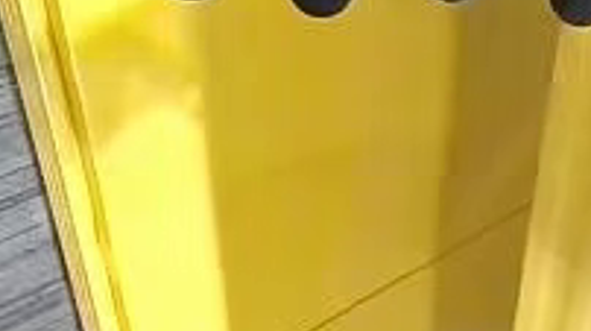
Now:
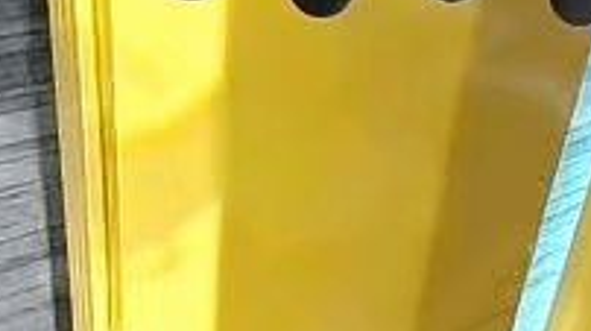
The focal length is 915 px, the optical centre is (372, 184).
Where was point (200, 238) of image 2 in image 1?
[186, 144]
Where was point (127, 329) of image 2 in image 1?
[120, 251]
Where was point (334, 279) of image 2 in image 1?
[344, 179]
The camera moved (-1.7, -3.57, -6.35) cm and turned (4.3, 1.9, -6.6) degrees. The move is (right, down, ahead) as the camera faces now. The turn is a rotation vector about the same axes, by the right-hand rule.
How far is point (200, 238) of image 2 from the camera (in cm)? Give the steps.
In image 1: (186, 144)
Lens distortion: small
With the camera's turn undone = (186, 144) rotated by (-4.3, -1.9, 6.6) degrees = (156, 190)
Shift in y = 190 - 238 = -48 px
Pixels from centre = 190 - 184 = 6 px
Depth = (focal length × move down - pixels from centre × move ahead) / shift = (915 × (-3.57) - 6 × (-6.35)) / (-48) = (-3266.55 - (-38.1)) / (-48) = -3228.45 / (-48) = 67.3 cm
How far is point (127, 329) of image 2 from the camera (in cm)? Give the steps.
In image 1: (120, 251)
Lens distortion: small
With the camera's turn undone = (120, 251) rotated by (-4.3, -1.9, 6.6) degrees = (75, 290)
Shift in x = 75 - 127 = -52 px
Pixels from centre = 75 - 372 = -297 px
Depth = (focal length × move right - pixels from centre × move ahead) / shift = (915 × (-1.7) - (-297) × (-6.35)) / (-52) = (-1555.5 - 1885.95) / (-52) = -3441.45 / (-52) = 66.2 cm
